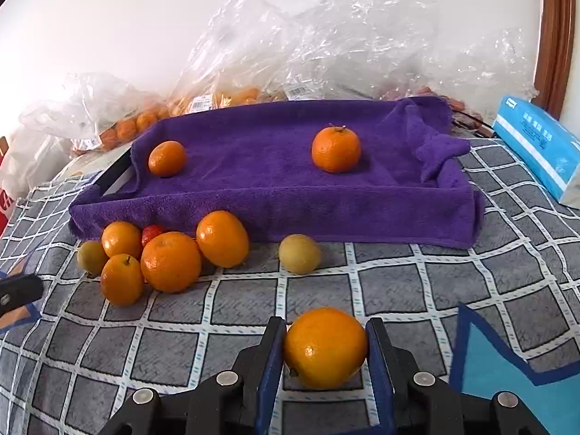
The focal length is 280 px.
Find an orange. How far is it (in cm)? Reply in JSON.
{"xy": [326, 341], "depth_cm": 10.0}
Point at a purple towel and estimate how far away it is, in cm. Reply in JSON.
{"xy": [250, 165], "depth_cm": 25.5}
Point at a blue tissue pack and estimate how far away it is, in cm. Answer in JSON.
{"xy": [561, 173], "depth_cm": 19.4}
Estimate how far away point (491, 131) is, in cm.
32.7
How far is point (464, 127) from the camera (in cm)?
31.3
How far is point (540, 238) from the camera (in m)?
0.172
